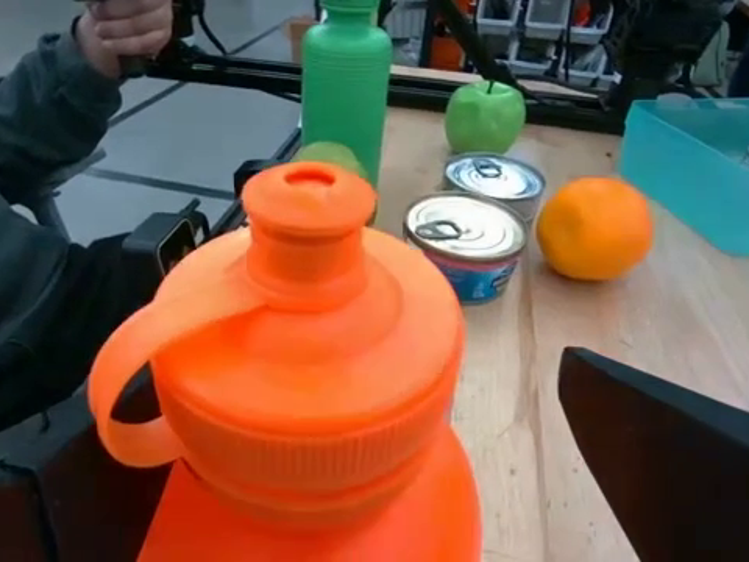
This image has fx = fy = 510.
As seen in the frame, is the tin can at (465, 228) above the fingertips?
Yes.
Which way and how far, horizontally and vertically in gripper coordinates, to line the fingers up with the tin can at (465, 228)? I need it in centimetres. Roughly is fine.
Right 9 cm, down 3 cm.
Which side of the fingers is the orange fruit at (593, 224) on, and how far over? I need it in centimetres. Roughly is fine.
Right 17 cm.
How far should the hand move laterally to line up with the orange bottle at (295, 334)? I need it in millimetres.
Left 14 mm.
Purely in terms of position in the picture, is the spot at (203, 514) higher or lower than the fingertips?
Lower.
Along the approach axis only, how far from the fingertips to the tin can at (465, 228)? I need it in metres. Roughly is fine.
0.24 m.
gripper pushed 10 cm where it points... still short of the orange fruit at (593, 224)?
Yes.
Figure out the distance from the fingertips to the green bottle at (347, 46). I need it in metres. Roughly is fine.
0.33 m.
